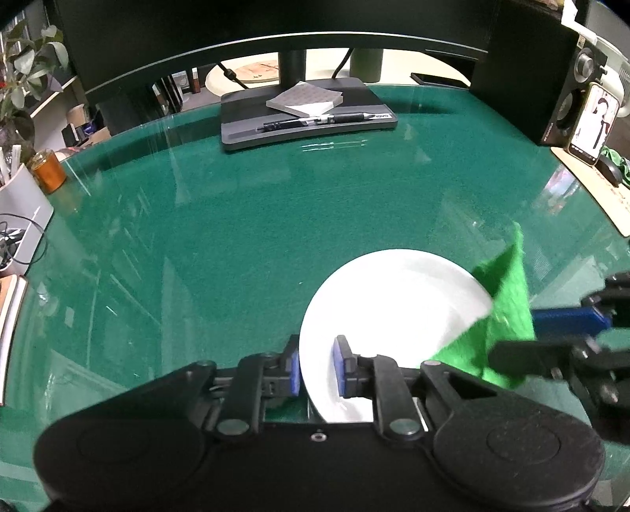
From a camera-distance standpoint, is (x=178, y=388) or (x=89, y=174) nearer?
(x=178, y=388)

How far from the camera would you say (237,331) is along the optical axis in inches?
7.87

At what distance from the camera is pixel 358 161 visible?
0.31 meters

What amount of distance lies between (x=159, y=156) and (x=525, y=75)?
60.2 centimetres

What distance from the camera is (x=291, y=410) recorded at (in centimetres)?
16.7

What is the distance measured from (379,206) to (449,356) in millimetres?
164

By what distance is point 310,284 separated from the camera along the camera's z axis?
0.22 meters

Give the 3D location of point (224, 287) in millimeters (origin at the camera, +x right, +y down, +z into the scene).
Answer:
(-74, 12, 220)

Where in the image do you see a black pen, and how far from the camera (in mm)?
[315,119], 328 mm

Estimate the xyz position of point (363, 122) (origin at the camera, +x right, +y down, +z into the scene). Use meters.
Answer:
(0.057, -0.191, 0.338)

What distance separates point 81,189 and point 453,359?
0.47m

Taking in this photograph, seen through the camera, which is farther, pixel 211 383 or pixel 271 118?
pixel 271 118

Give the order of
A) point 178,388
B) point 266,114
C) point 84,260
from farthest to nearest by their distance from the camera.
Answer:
point 266,114 > point 84,260 > point 178,388

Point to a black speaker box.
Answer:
(570, 79)

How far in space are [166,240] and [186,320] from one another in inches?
3.54

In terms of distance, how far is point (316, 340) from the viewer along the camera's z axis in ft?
0.46

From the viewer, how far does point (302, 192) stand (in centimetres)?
27.9

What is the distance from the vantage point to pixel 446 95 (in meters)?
0.45

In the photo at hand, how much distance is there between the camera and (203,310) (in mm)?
208
